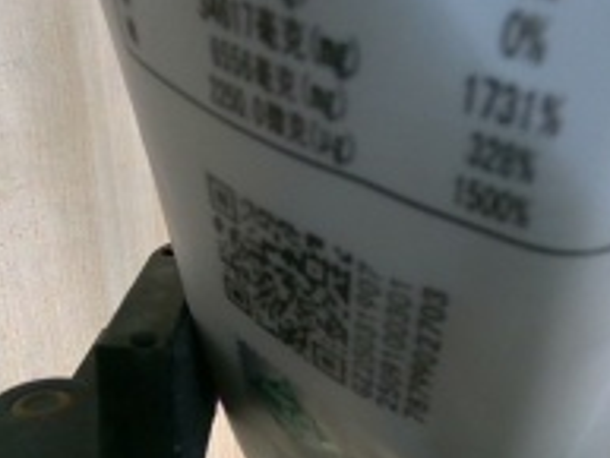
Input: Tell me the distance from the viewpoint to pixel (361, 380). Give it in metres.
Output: 0.070
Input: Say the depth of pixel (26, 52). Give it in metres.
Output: 0.174
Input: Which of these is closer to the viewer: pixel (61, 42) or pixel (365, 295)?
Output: pixel (365, 295)
